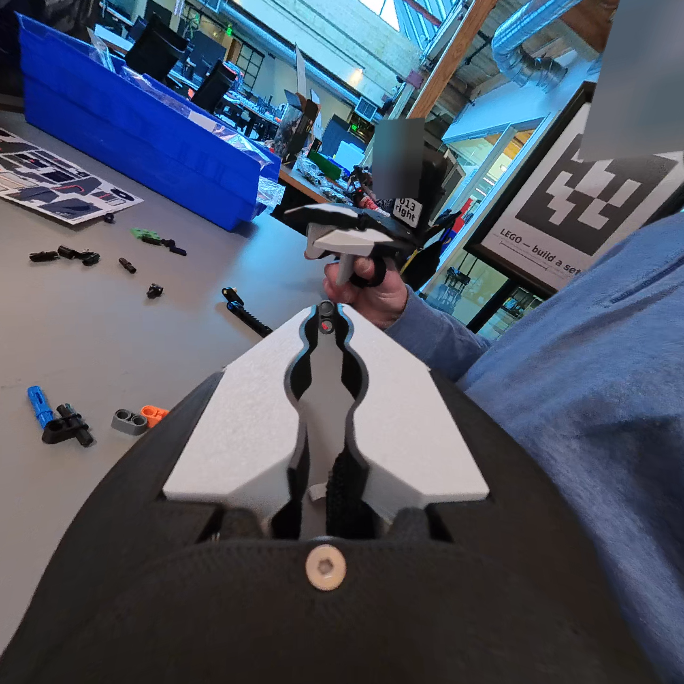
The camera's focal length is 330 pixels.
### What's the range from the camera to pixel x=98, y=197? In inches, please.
It's 12.8 in away.

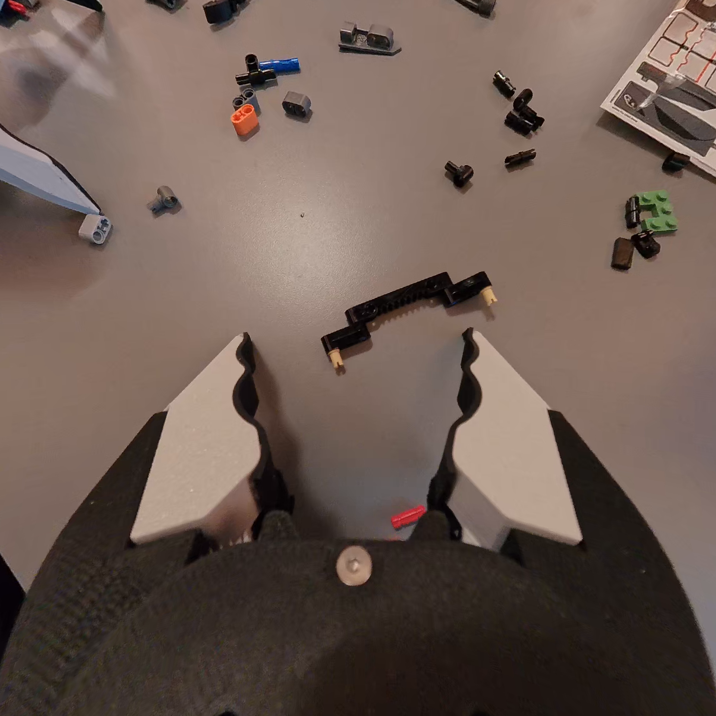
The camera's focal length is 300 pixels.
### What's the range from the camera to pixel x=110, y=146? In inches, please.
It's 7.0 in away.

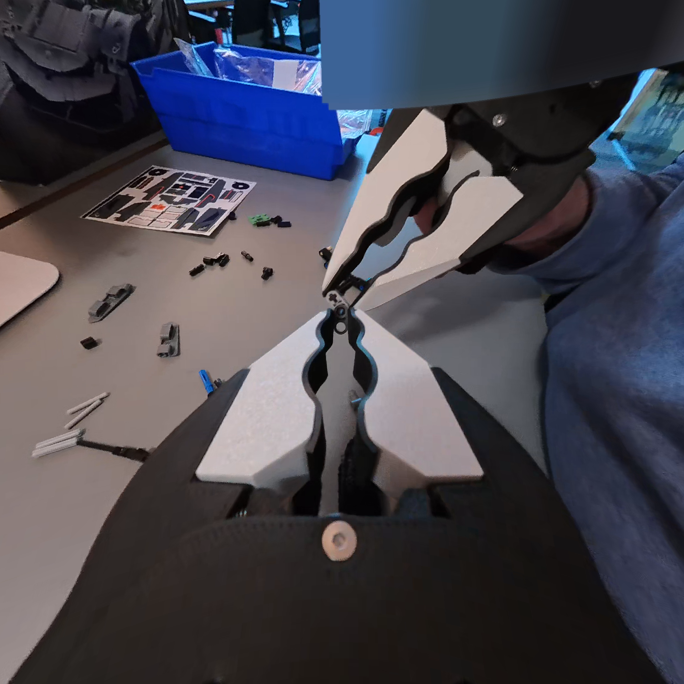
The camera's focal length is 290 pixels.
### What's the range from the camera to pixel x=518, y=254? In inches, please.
It's 10.2 in away.

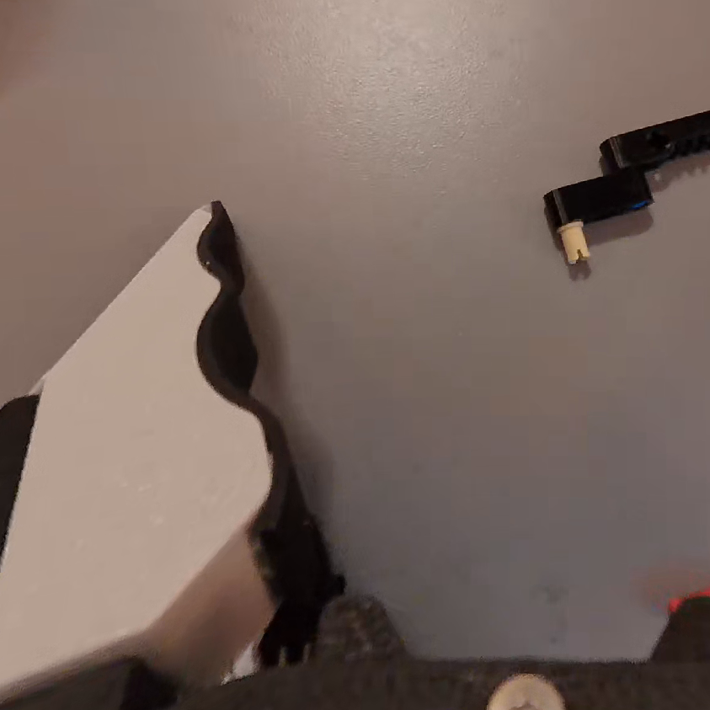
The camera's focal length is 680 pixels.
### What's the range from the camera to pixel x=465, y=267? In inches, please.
It's 5.8 in away.

